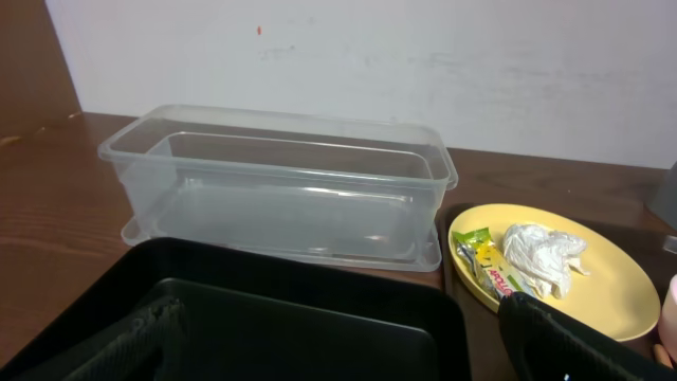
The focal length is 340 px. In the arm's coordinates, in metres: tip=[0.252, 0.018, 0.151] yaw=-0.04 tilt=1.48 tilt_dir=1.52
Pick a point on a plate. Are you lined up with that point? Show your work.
Plate: pixel (611, 302)
Going straight down, the gripper lands: below the picture
Gap right in the picture ≈ 0.270 m
Gap up in the picture ≈ 0.155 m
Picture right, in the arm's axes = (cos(yaw), sin(yaw)) = (cos(-0.04), sin(-0.04)) = (0.999, -0.040)
Picture up, in the arm's axes = (-sin(yaw), cos(yaw)) = (0.040, 0.999)
Move = gap right * picture right + gap up * picture up = 0.270 * (0.999, -0.040) + 0.155 * (0.040, 0.999) = (0.276, 0.144) m
New position = tip + move = (0.252, 0.018) + (0.276, 0.144) = (0.528, 0.162) m
Length of the move = sqrt(0.276^2 + 0.144^2) = 0.311 m
Lined up (within 0.02 m)? 0.311 >= 0.02, so no
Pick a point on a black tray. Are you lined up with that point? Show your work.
Black tray: pixel (290, 319)
Going straight down, the gripper lands: below the picture
Gap right in the picture ≈ -0.027 m
Gap up in the picture ≈ 0.125 m
Picture right, in the arm's axes = (cos(yaw), sin(yaw)) = (cos(-0.04), sin(-0.04)) = (0.999, -0.040)
Picture up, in the arm's axes = (-sin(yaw), cos(yaw)) = (0.040, 0.999)
Move = gap right * picture right + gap up * picture up = -0.027 * (0.999, -0.040) + 0.125 * (0.040, 0.999) = (-0.022, 0.126) m
New position = tip + move = (0.252, 0.018) + (-0.022, 0.126) = (0.230, 0.144) m
Length of the move = sqrt((-0.022)^2 + 0.126^2) = 0.128 m
Lined up (within 0.02 m)? 0.128 >= 0.02, so no
